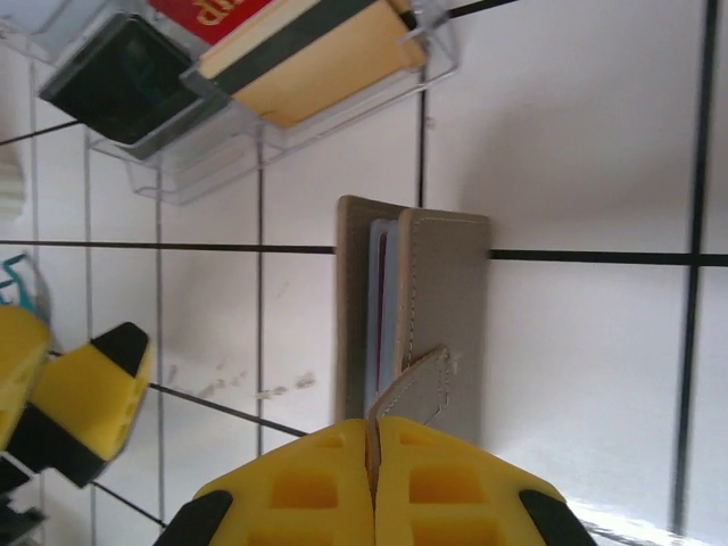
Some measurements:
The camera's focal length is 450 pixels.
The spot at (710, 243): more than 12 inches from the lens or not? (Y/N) N
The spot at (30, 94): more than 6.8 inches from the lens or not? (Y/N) Y
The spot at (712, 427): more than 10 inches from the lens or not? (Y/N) N
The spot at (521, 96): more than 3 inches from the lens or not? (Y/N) Y
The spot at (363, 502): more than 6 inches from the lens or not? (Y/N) N
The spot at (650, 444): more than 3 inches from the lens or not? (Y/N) Y
